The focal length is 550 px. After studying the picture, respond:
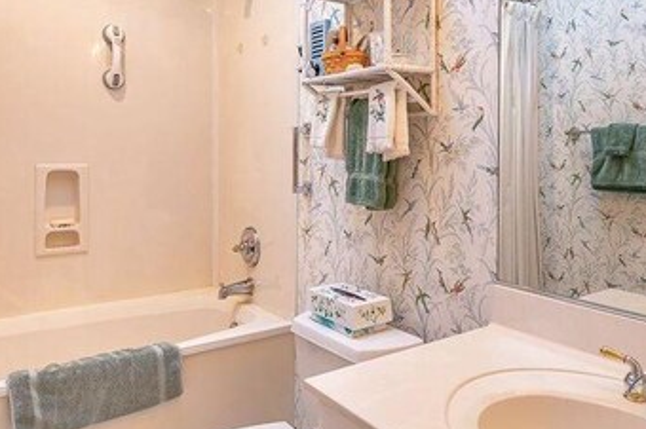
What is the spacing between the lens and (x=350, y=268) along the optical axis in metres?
1.96

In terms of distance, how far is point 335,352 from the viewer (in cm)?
169

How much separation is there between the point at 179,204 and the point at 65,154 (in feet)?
1.85

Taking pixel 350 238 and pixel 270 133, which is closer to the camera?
pixel 350 238

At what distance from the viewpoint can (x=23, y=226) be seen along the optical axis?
2528 mm

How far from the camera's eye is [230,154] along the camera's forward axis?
2825mm

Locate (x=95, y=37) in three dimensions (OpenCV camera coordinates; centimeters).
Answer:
(-103, -82, 257)

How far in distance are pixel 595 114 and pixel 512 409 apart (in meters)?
0.64

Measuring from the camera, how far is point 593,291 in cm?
120

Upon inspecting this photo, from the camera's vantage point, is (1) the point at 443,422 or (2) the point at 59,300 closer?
(1) the point at 443,422

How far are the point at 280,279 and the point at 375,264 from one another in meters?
0.70

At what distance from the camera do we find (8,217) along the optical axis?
8.19 ft

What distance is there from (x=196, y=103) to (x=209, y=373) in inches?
53.7

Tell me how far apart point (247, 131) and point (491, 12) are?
1.52 m

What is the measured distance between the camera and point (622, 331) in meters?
1.11

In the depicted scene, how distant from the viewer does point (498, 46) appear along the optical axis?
1.33m

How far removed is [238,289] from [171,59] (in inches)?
46.1

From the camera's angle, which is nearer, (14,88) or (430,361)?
(430,361)

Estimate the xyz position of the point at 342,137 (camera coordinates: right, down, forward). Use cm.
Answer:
(7, -26, 179)

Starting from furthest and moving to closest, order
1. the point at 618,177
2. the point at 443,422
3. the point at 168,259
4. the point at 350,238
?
the point at 168,259 > the point at 350,238 > the point at 618,177 > the point at 443,422

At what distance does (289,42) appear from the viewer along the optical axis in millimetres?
2229

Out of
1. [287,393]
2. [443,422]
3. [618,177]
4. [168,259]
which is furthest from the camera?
[168,259]

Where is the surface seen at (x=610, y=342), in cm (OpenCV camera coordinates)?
(60, 27, 113)
